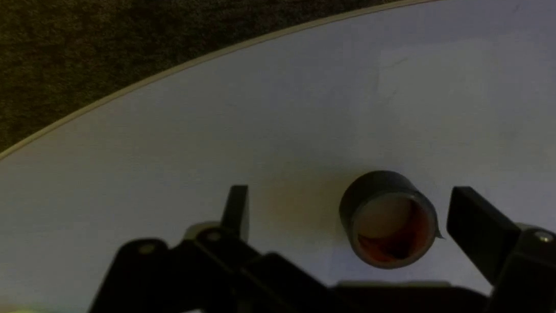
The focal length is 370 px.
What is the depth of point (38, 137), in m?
0.201
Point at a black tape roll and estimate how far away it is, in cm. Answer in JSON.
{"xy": [387, 214], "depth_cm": 22.1}
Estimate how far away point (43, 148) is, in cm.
20.3
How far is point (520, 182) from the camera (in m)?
0.221
